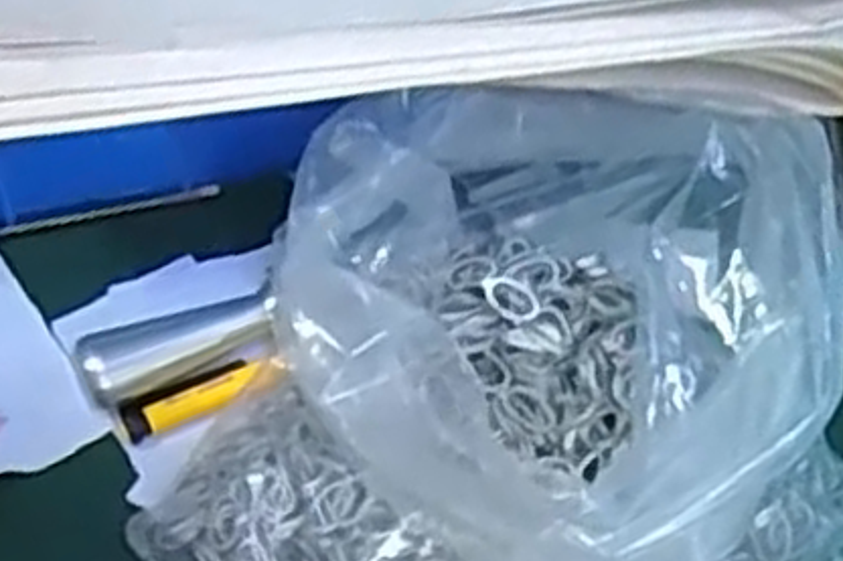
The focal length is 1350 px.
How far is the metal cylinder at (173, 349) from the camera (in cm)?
39.2
